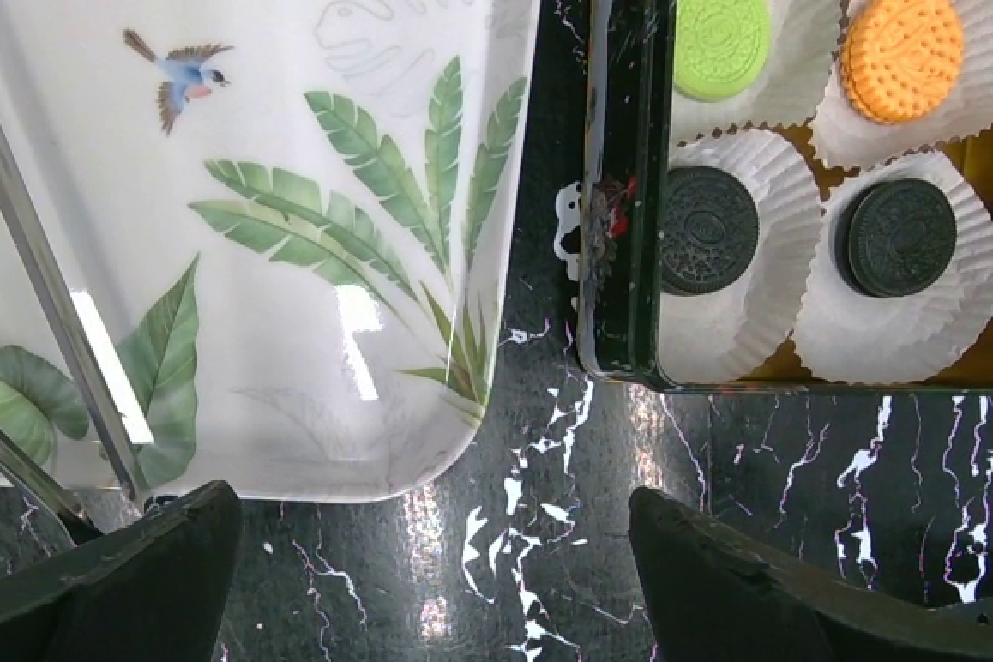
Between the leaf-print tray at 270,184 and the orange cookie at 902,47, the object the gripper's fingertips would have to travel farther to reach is the orange cookie.
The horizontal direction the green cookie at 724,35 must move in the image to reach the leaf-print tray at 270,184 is left.
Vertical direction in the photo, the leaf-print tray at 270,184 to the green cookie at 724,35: up.
